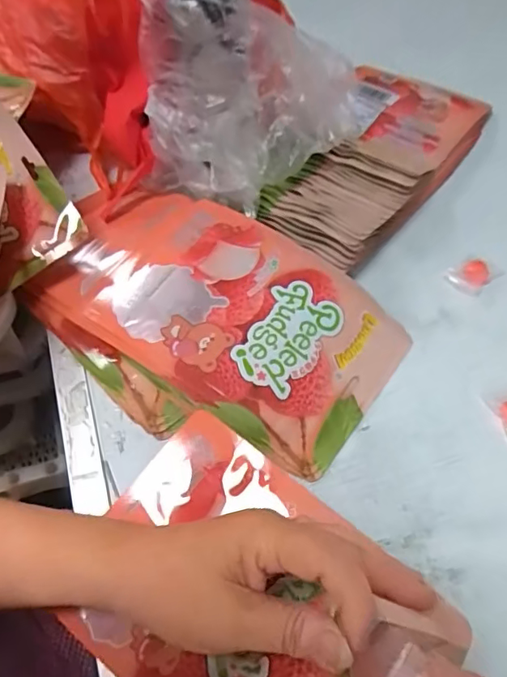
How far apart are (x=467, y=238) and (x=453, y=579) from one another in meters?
0.299

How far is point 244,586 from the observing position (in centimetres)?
23.0

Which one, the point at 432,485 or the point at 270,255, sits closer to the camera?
the point at 432,485

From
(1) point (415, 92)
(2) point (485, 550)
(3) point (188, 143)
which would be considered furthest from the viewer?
(1) point (415, 92)

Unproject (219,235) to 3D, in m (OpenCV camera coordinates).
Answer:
(-0.030, -0.085, 0.454)

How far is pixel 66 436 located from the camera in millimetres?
387

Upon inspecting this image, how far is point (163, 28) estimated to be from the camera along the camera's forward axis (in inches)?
16.36

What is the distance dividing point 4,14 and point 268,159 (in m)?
0.290

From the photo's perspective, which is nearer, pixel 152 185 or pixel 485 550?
pixel 485 550

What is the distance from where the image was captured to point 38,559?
256mm

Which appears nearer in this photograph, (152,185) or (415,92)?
(152,185)

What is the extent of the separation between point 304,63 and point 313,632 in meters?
0.418

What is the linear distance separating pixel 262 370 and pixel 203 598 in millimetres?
193

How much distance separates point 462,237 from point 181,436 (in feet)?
1.045

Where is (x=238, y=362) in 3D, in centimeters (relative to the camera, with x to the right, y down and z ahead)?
(-1.2, 1.9, 39.6)

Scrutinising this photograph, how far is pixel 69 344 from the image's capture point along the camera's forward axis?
1.409 feet

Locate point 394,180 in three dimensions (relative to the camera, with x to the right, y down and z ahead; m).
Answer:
(0.122, -0.137, 0.486)

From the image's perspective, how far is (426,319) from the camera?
45.7cm

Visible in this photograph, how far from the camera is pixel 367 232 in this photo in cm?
45.5

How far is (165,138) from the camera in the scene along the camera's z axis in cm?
46.4

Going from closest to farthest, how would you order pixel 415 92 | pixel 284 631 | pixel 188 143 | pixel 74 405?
pixel 284 631
pixel 74 405
pixel 188 143
pixel 415 92

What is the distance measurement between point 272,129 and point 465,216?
7.90 inches

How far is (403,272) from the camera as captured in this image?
47.7 centimetres
